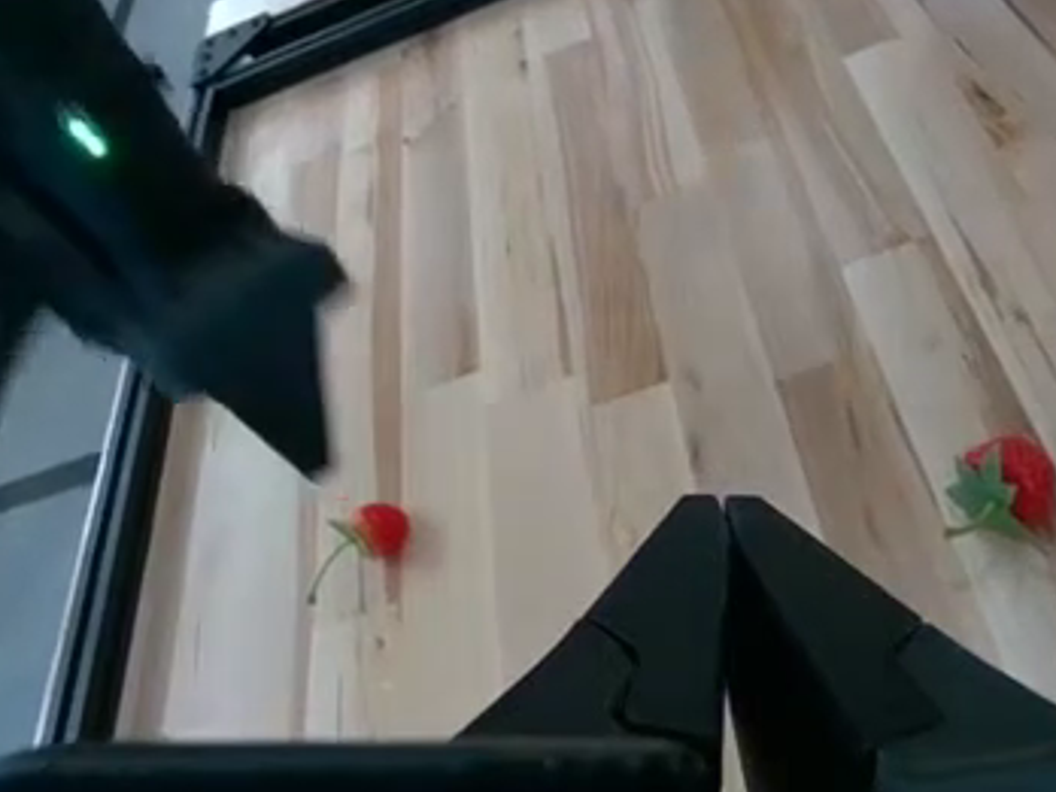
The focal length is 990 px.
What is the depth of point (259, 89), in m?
0.71
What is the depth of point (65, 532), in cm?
179.1
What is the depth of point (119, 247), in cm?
27.3
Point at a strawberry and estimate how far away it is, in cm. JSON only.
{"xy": [999, 493], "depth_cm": 34.3}
